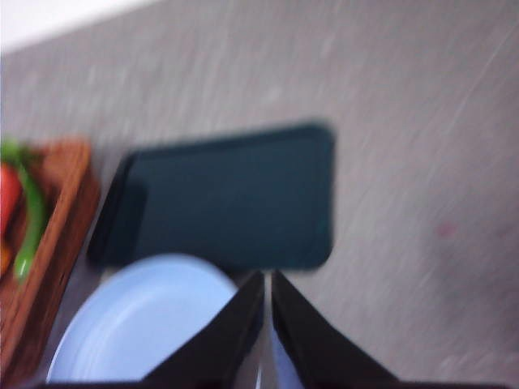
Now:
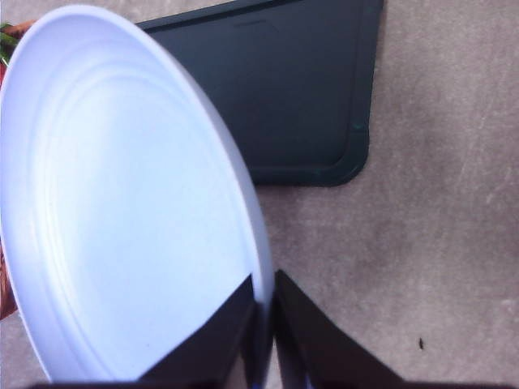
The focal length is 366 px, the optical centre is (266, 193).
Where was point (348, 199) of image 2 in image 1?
[319, 282]
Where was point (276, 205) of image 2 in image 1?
hidden
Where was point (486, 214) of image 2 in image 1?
[419, 290]
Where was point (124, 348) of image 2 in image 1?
out of view
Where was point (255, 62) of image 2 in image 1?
[243, 179]
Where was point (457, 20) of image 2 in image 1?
[387, 155]
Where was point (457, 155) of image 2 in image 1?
[395, 247]
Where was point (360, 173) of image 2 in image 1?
[327, 261]
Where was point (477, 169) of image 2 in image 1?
[410, 257]
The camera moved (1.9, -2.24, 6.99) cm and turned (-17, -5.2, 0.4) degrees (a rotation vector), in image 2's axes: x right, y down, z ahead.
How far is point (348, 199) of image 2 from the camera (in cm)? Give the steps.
Match in image 1: (319, 282)
Lens distortion: small
Without the rotation = (319, 282) rotated by (17, 5.2, -0.4) degrees = (352, 172)
Shift in y = 172 - 199 = -27 px
Pixels from centre = 172 - 193 = -21 px
Depth = (focal length × move down - pixels from centre × move ahead) / shift = (366 × (-2.24) - (-21) × 6.99) / (-27) = (-819.84 - (-146.79)) / (-27) = -673.05 / (-27) = 24.9 cm
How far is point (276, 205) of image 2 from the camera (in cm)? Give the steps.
Match in image 1: hidden, so can't triangulate
Depth ≈ 26.4 cm
